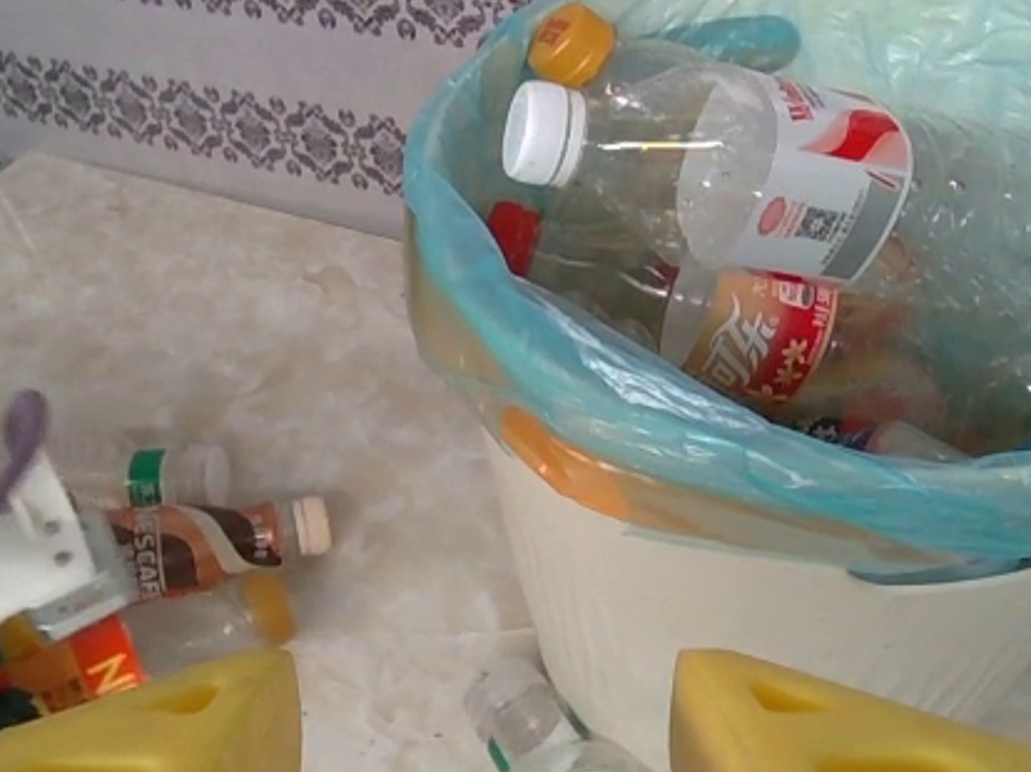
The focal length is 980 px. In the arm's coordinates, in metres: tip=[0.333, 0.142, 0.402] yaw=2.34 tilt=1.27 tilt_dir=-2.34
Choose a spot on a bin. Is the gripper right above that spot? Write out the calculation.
Bin: pixel (681, 447)
Spot straight below the gripper: below the image
Offset right in the image ≈ 0.037 m
Offset up in the image ≈ 0.102 m
Image right, in the arm's axes = (cos(yaw), sin(yaw)) = (cos(2.34), sin(2.34)) = (-0.696, 0.718)
Image up, in the arm's axes = (-sin(yaw), cos(yaw)) = (-0.718, -0.696)
Move = offset right × image right + offset up × image up = 0.037 × (-0.696, 0.718) + 0.102 × (-0.718, -0.696) = (-0.099, -0.044) m
Goal = tip + move = (0.333, 0.142) + (-0.099, -0.044) = (0.234, 0.098) m
Distance to move = √((-0.099)² + (-0.044)²) = 0.108 m
Lined up (within 0.02 m)? 0.108 ≥ 0.02, so no
